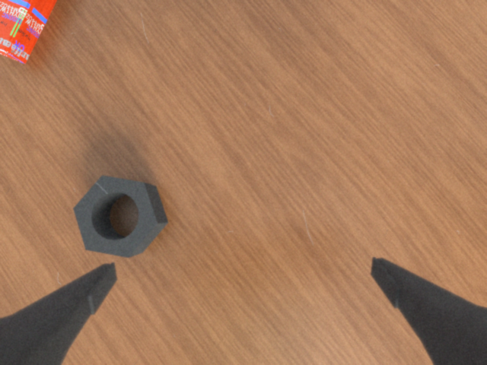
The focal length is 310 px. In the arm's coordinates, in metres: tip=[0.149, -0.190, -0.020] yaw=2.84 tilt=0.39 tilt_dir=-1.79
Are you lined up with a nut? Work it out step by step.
Nut: pixel (100, 217)
Going straight down, the gripper lands at: (247, 248)
Offset right in the picture: about -0.078 m
Offset up in the picture: about 0.020 m
Picture right, in the arm's axes = (cos(yaw), sin(yaw)) = (cos(2.84), sin(2.84)) = (-0.955, 0.297)
Picture up, in the arm's axes = (-sin(yaw), cos(yaw)) = (-0.297, -0.955)
Move = offset right * picture right + offset up * picture up = -0.078 * (-0.955, 0.297) + 0.020 * (-0.297, -0.955) = (0.069, -0.042) m
Goal = tip + move = (0.149, -0.190) + (0.069, -0.042) = (0.218, -0.232) m
Distance to move = sqrt(0.069^2 + (-0.042)^2) = 0.081 m
Lined up (within 0.02 m)? 0.081 >= 0.02, so no
